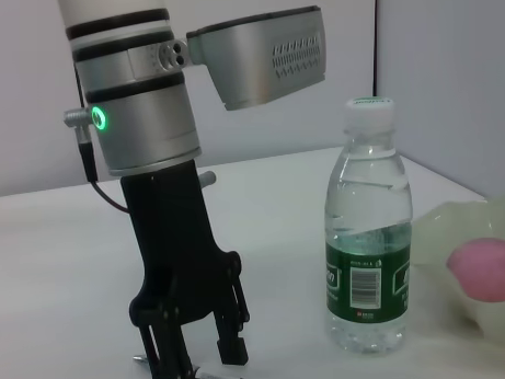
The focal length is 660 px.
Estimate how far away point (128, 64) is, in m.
0.350
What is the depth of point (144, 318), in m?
0.389
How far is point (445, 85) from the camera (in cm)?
80.1
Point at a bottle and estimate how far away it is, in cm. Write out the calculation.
Position in the image: (368, 199)
Endpoints: (369, 98), (369, 353)
Size in pixels = 353 − 98 = 255 px
Physical size ≈ 18.2 cm
Distance = focal length × physical size ÷ size in pixels = 660 × 18.2 ÷ 255 = 47.1 cm
